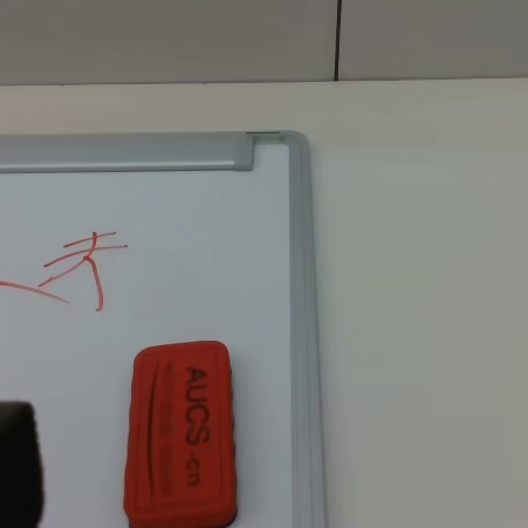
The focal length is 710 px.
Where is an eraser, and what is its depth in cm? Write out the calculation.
Pixel: (179, 427)
Edges: (129, 434), (233, 434)
Size in pixels = 233 - 129 = 104 px
Actual size ≈ 5.6 cm
Depth = focal length · actual size / size in pixels = 710 · 5.6 / 104 = 38.2 cm
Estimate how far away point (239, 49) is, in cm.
61.7
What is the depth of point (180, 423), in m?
0.384
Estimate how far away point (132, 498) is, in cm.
35.7
